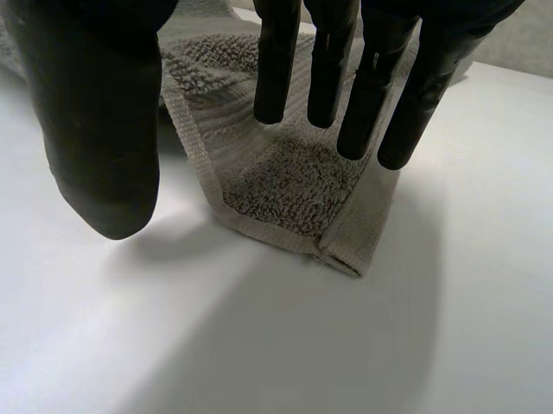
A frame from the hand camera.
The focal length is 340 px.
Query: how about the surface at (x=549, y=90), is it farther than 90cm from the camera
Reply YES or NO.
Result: NO
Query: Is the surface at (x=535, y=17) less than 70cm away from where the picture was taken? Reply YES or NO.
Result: YES
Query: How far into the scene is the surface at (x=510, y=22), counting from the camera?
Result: Roughly 51.2cm from the viewpoint.
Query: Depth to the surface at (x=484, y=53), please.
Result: Close to 54.5cm.
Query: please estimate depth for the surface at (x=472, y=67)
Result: Roughly 50.5cm.
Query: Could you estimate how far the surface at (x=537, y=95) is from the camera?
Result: Roughly 44.5cm from the viewpoint.
